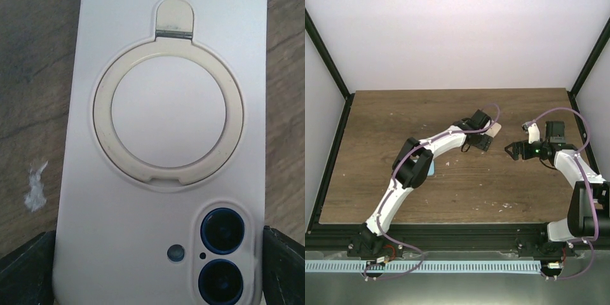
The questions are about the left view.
Projected onto the approach axis, the distance from the fingertips to the cream phone case @ 160,159 comes to 1.0 cm.
Getting the TCP in line with the cream phone case @ 160,159 takes 0.1 cm to the right and 3.2 cm up.
